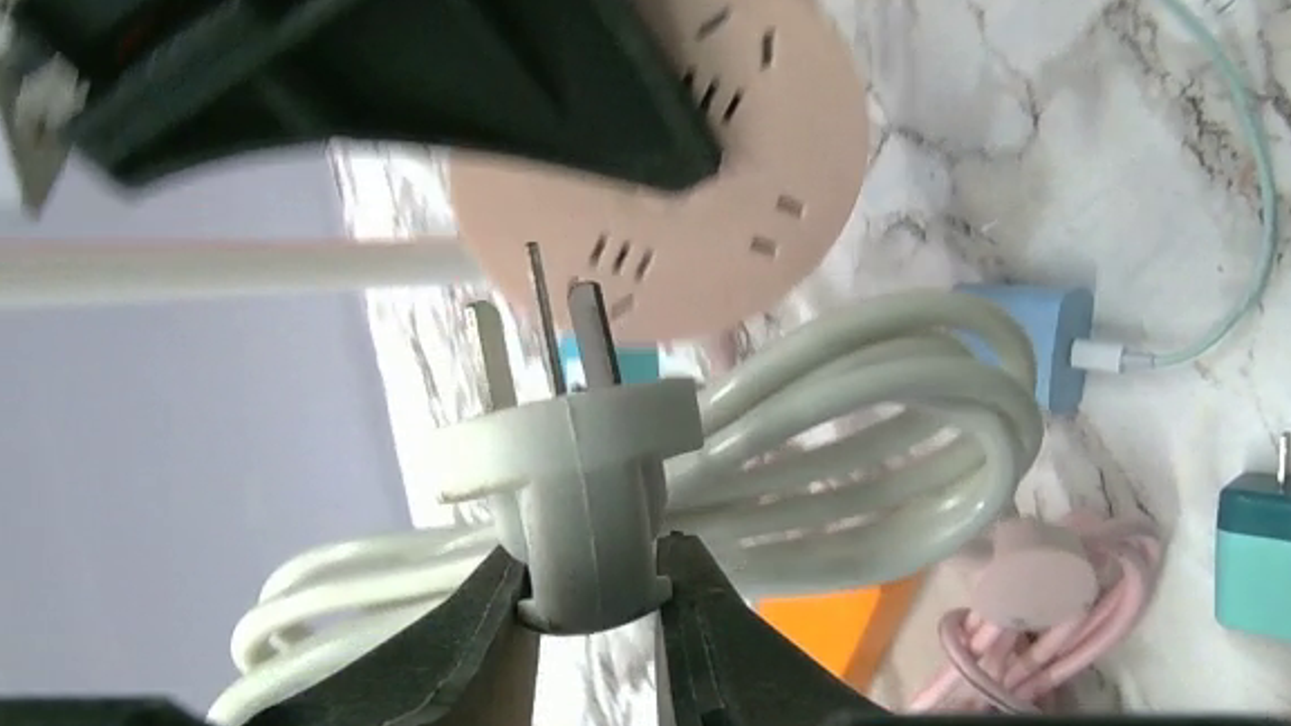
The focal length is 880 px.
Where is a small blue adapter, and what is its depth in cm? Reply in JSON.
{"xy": [1283, 527], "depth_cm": 25.0}
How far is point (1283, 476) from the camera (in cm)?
26.8
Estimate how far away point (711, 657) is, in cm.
9.1
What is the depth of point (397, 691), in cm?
8.2
